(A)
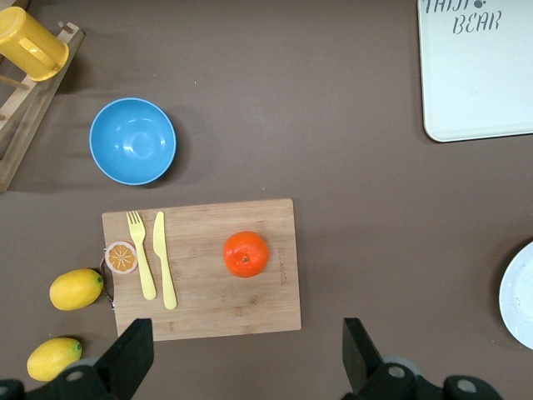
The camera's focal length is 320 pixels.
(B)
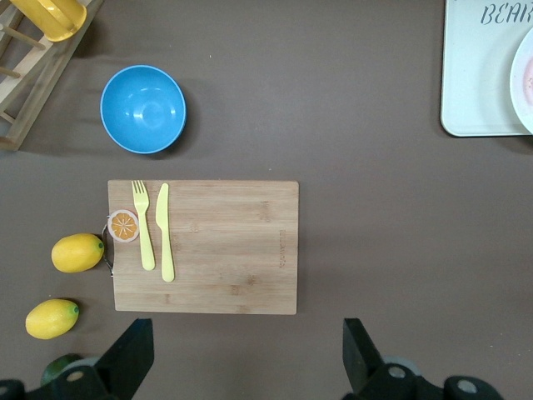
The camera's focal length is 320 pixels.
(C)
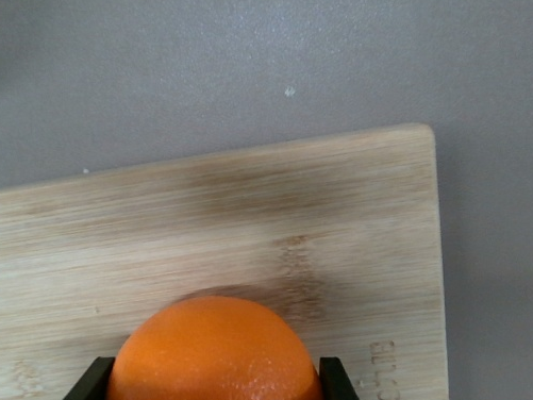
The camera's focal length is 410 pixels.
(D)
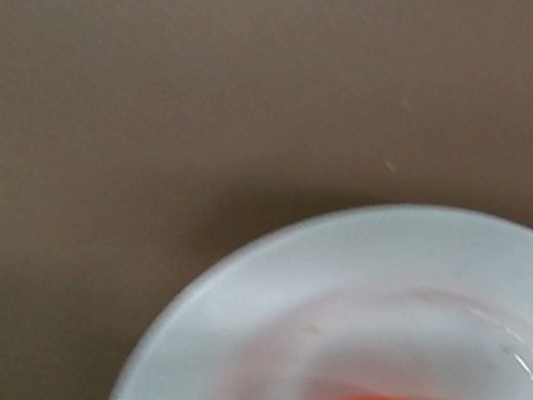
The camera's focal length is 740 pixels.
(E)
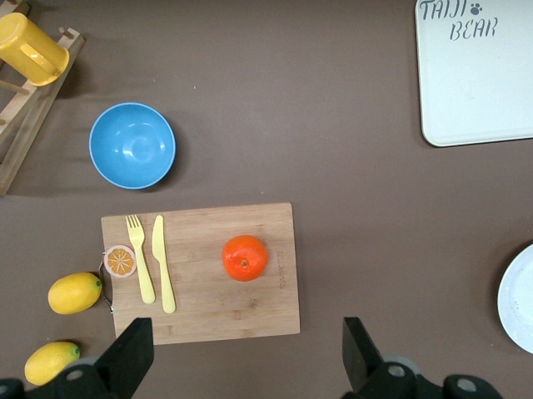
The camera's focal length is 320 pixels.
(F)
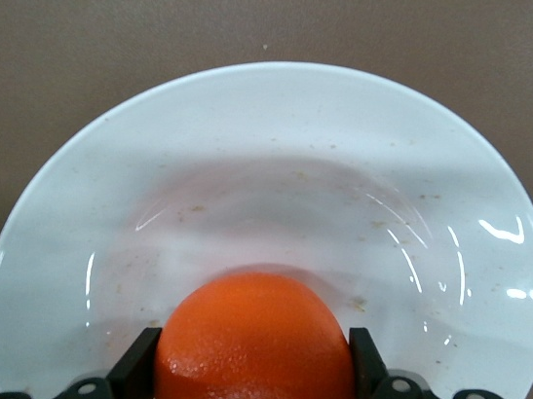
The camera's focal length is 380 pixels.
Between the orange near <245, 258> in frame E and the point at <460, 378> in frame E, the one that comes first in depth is the point at <460, 378> in frame E.
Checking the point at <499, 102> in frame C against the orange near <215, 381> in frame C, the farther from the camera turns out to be the point at <499, 102> in frame C.
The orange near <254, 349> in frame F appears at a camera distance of 11.8 centimetres.
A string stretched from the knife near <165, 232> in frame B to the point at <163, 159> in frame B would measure 12.6 centimetres.
